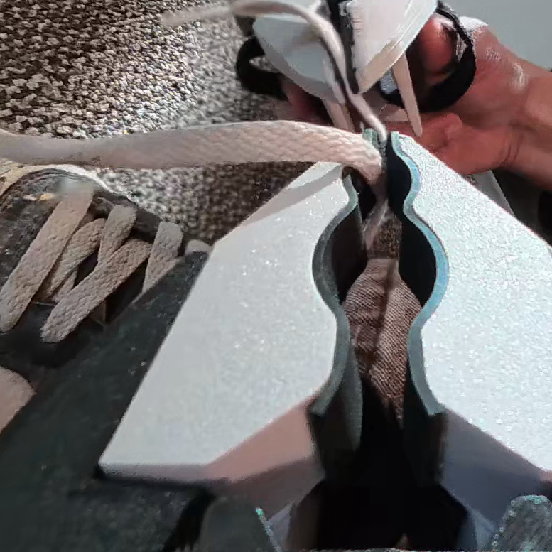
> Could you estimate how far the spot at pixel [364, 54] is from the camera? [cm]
About 13.7 cm.
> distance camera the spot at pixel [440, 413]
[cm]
It's about 7.0 cm away.
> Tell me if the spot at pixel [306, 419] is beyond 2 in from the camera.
Yes
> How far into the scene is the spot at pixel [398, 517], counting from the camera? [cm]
19.4 cm from the camera.
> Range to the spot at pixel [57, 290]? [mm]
Maybe 189 mm.
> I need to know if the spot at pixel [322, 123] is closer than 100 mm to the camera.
No
